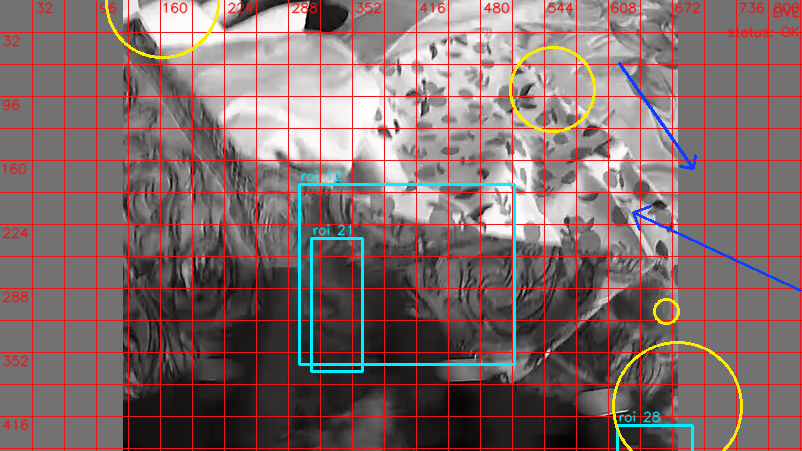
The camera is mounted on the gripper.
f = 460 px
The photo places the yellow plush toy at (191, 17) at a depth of 43.1 cm.
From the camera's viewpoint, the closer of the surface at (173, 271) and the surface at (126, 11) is the surface at (173, 271).
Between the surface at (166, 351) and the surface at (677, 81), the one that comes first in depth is the surface at (166, 351).
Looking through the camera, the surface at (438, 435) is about 6.8 cm away.
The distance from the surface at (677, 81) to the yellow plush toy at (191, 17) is 60.5 cm.
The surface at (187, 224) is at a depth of 12.0 cm.
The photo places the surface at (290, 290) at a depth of 9.8 cm.
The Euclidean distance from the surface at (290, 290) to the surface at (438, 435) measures 4.6 cm.
